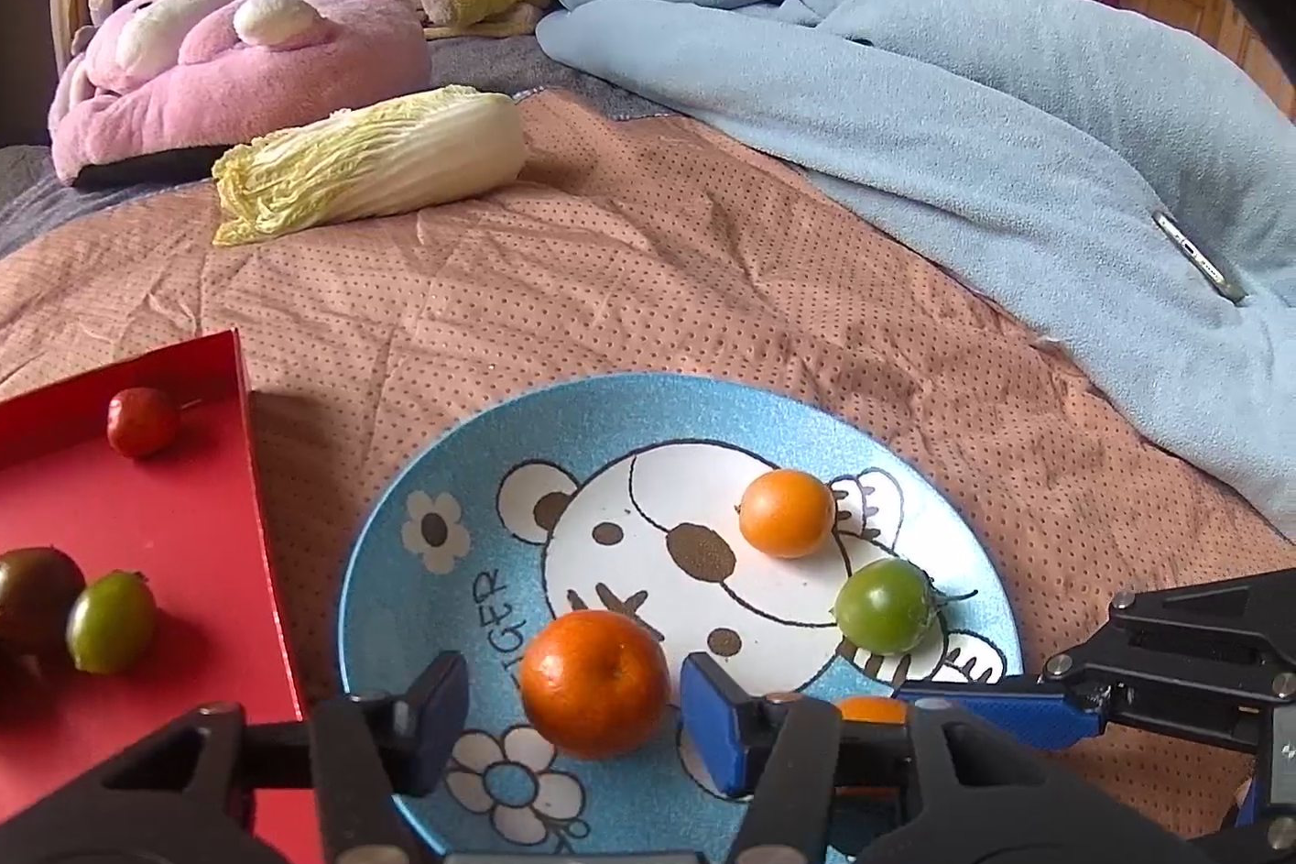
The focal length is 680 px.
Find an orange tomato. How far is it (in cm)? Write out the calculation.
Position in the image: (786, 514)
Edge pixels: (785, 469), (785, 559)
Size in pixels = 559 - 469 = 90 px
Real size ≈ 3.0 cm
Depth = focal length · real size / size in pixels = 680 · 3.0 / 90 = 22.7 cm
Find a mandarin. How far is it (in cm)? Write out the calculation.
Position in the image: (593, 681)
Edge pixels: (574, 612), (615, 756)
Size in pixels = √((615 - 574)² + (756 - 612)²) = 150 px
Real size ≈ 3.8 cm
Depth = focal length · real size / size in pixels = 680 · 3.8 / 150 = 17.2 cm
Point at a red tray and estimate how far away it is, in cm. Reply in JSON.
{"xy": [51, 507], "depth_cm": 22.2}
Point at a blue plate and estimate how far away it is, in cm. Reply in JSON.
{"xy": [418, 598], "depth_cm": 20.0}
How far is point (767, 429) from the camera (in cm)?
25.1
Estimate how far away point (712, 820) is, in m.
0.166
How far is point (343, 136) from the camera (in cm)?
36.2
